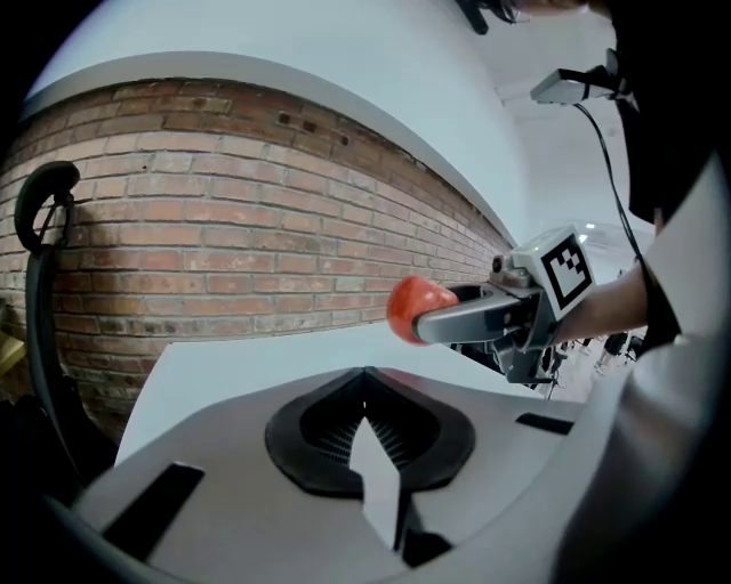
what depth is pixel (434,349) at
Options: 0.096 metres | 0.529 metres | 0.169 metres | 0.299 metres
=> 0.529 metres
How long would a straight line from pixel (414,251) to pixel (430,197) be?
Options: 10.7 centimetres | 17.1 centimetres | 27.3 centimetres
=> 27.3 centimetres
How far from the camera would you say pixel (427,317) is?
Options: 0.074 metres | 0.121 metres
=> 0.121 metres
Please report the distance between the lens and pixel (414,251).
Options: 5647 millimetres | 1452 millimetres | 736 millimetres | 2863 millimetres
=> 736 millimetres
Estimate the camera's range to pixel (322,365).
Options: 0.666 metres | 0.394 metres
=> 0.394 metres
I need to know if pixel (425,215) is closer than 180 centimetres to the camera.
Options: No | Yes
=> Yes
